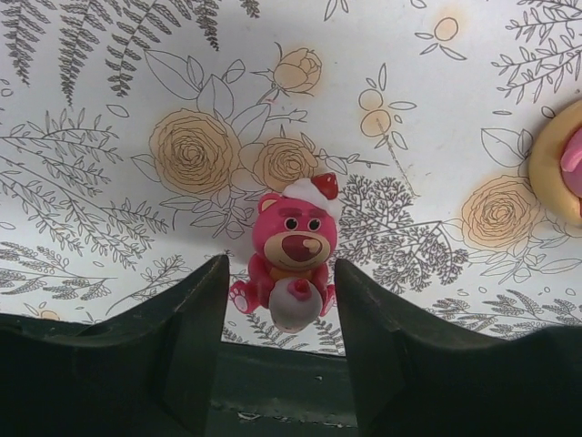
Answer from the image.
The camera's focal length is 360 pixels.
Question: For someone facing the lens head-on, which arm, right or left, would have to reach across their body to touch the floral-print table cover near <155, 114>?
Answer: left

Question: Is the floral-print table cover near <155, 114> closer to the image's right edge than to its left edge?
Answer: no

